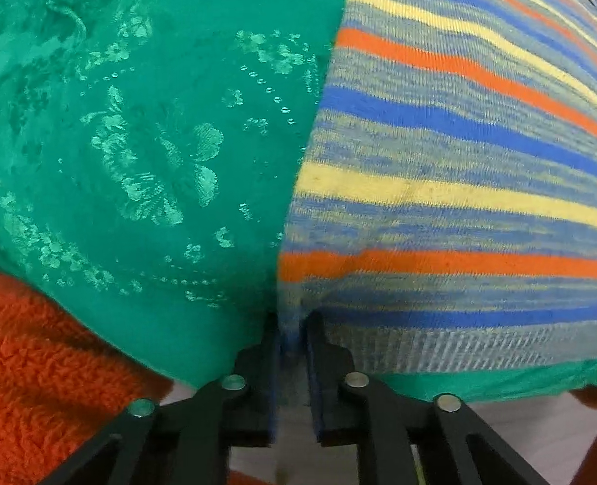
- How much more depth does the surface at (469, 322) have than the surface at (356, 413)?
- 0.036 m
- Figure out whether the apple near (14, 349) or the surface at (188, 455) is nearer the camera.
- This image doesn't seem to have an apple in it.
